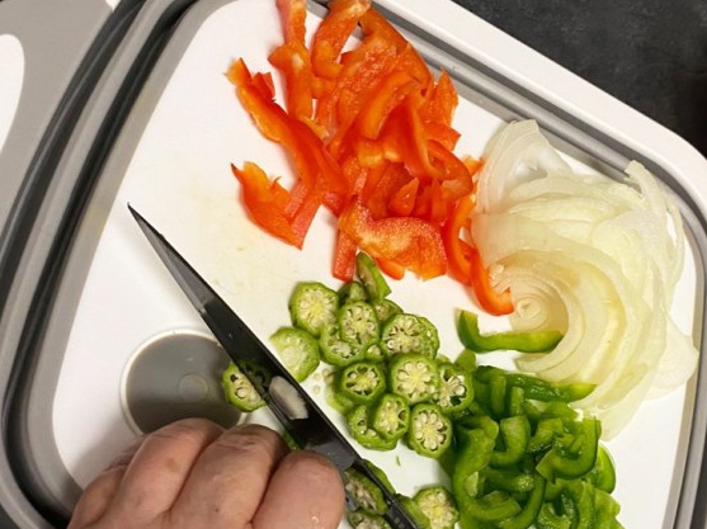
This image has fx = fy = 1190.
Is the surface at (667, 48) further away from the camera than the sliced red pepper seen at (301, 154)?
Answer:
Yep.
Is the kitchen knife further away from the camera than the surface at (514, 164)?
Answer:
Nope.
Less than 7 in between the lens and the surface at (56, 388)?
Answer:
Nope.
How far is the surface at (97, 75) from me, looking through this camera, in inches?
Answer:
About 18.4 in.
Can you measure the kitchen knife seen at (338, 453) to the sliced red pepper seen at (301, 154), in inches?
Answer:
About 4.8 in.
how far is it the surface at (514, 164) to the surface at (56, 388)
[inches]
Answer:
About 8.3 in.
Measure how far the surface at (97, 75) and the surface at (667, 48) are from each other. [inches]
Answer:
About 11.0 in.
